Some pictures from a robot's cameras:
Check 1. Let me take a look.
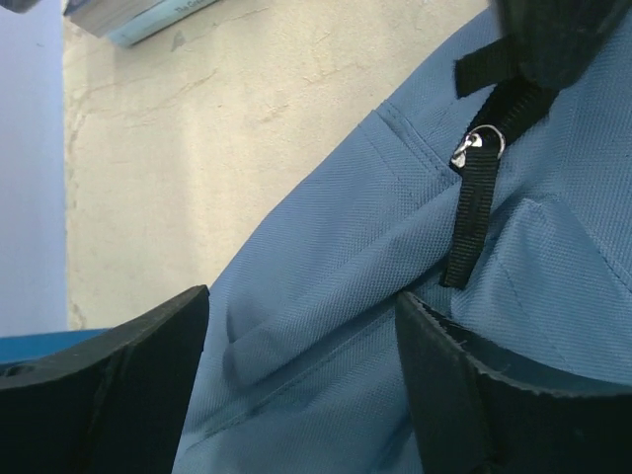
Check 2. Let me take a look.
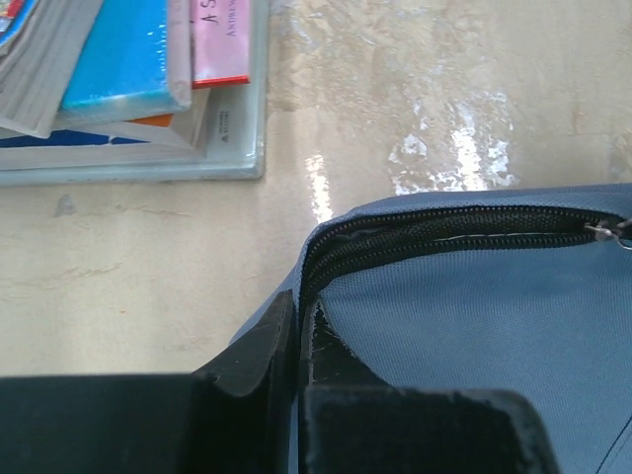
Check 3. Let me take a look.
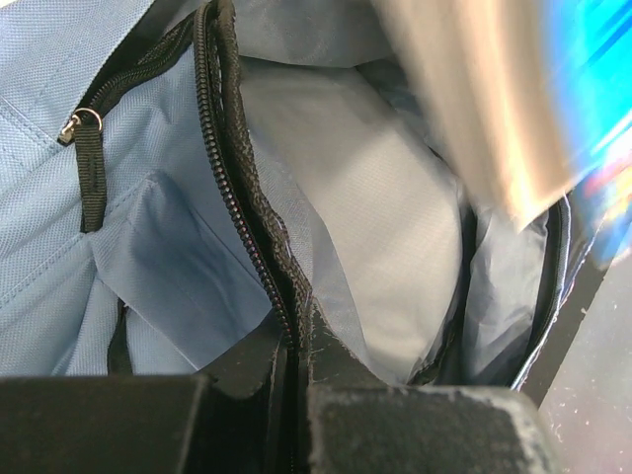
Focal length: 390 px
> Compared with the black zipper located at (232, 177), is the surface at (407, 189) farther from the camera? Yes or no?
Yes
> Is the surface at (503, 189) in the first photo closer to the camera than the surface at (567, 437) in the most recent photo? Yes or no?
Yes
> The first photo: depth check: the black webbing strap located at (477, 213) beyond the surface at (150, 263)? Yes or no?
No
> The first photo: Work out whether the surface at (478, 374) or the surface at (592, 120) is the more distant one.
The surface at (592, 120)
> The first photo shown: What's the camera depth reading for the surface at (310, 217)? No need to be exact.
16 centimeters
